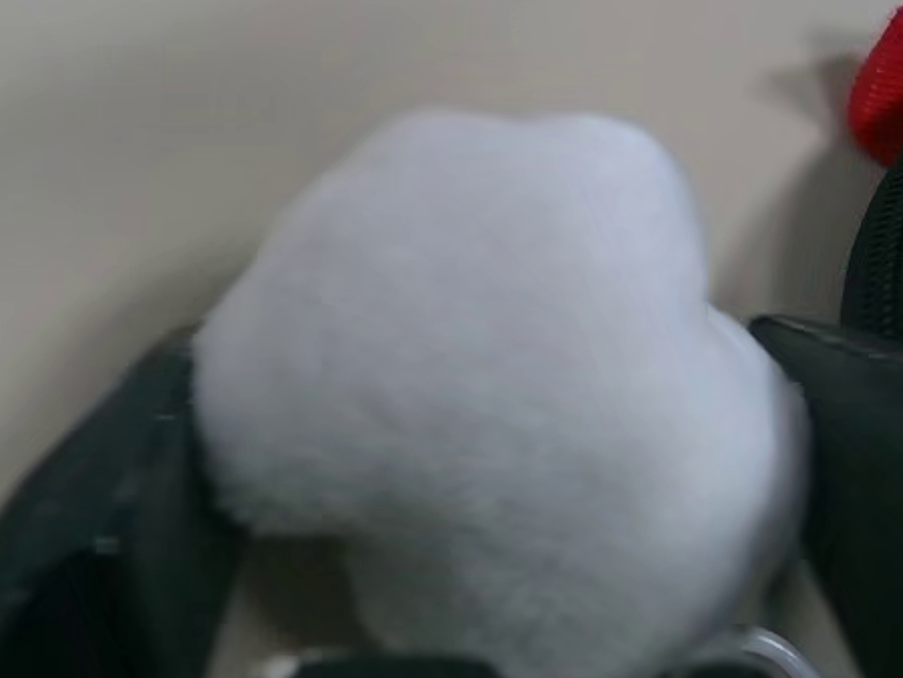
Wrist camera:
Along the viewing direction, how far away is the white pull charm?
Answer: 2.6 inches
The white pull charm: how wide?
Answer: 2.2 inches
